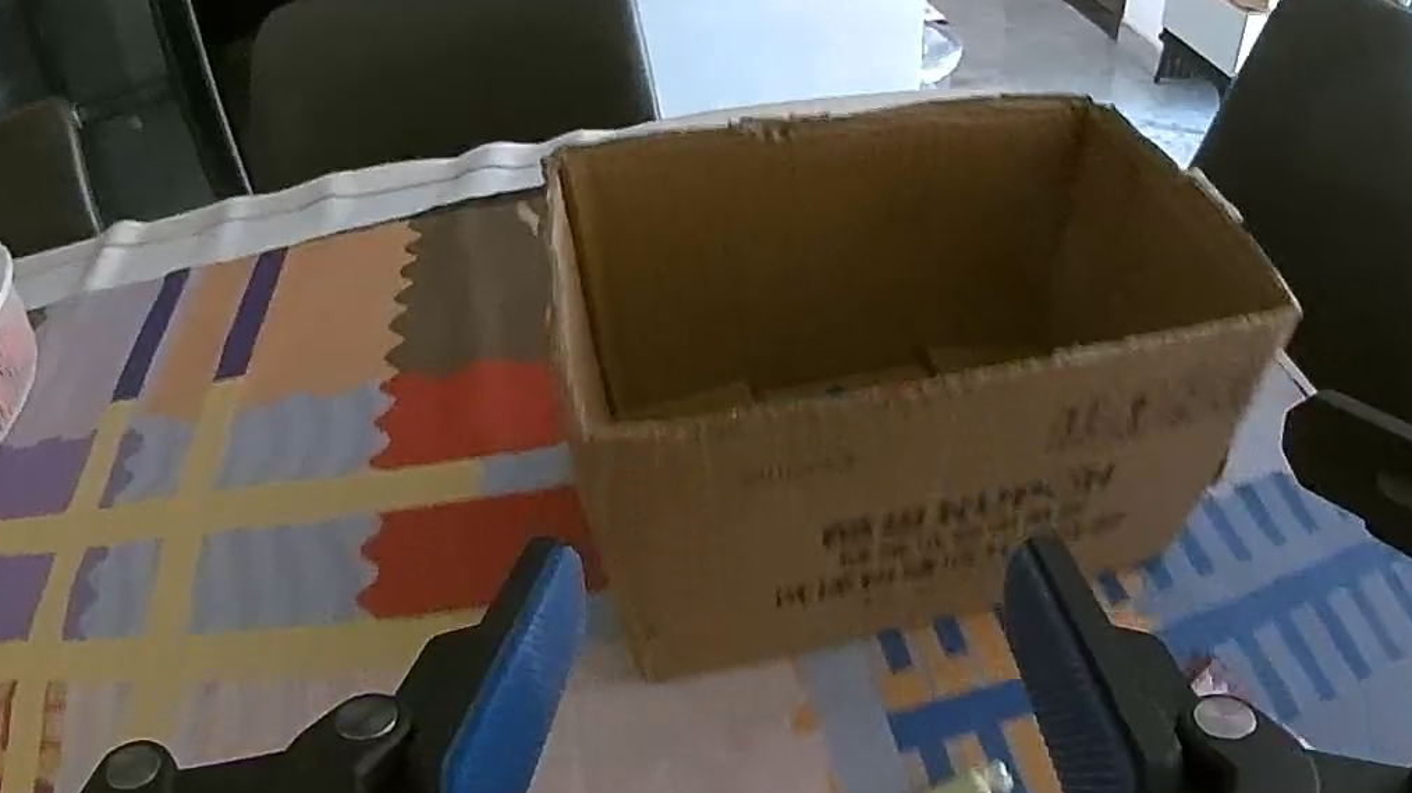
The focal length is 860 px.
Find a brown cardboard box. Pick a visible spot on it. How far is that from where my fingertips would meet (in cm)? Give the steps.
Where the fingertips would meet: pixel (791, 557), depth ≈ 13.1 cm
Brown cardboard box: pixel (869, 351), depth ≈ 41.0 cm
Forward = object depth − fingertip depth = 41.0 − 13.1 = 27.9 cm
Right of the fingertips ≈ 3.7 cm
Down from the fingertips ≈ -2.7 cm
Straight-line distance = √(forward² + right² + down²) = √(27.9² + 3.7² + (-2.7)²) = 28.3 cm
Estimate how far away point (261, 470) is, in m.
0.380
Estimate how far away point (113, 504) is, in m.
0.355
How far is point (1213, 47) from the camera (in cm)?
209.2
